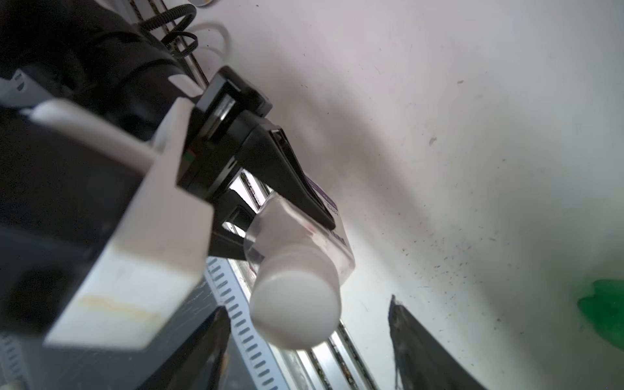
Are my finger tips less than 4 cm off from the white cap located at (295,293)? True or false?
true
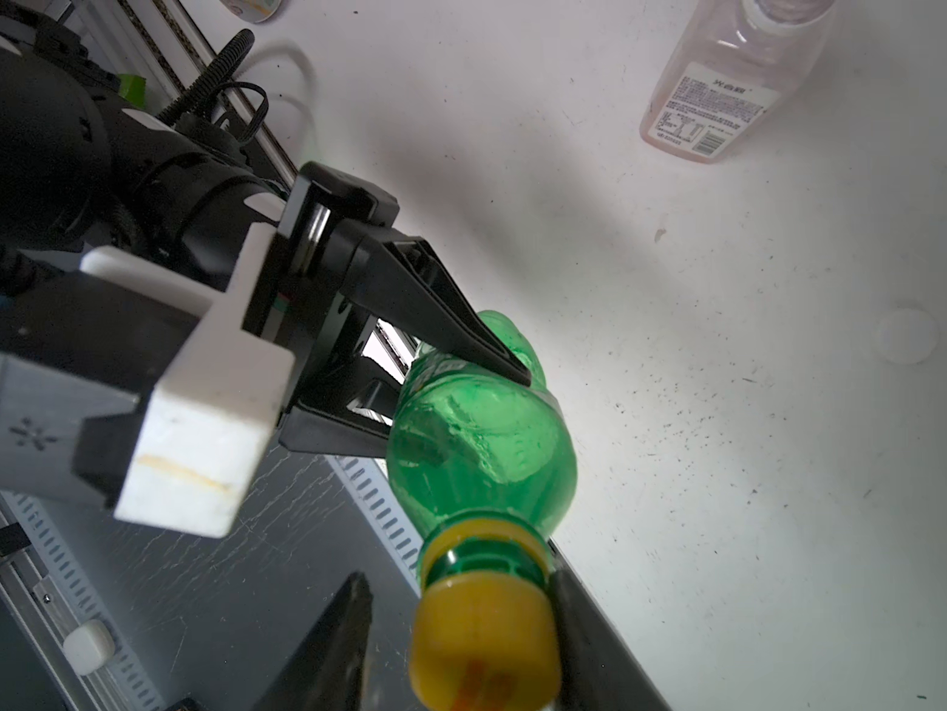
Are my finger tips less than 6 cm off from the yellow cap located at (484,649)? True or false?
true
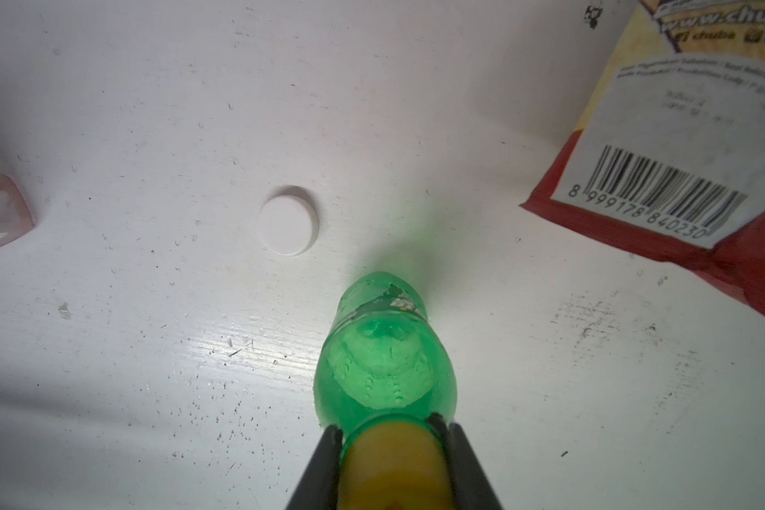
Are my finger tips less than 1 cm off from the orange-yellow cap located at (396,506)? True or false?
false
